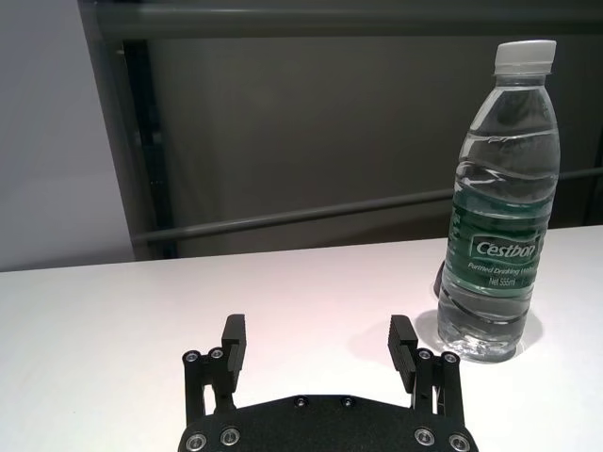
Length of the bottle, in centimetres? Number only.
22
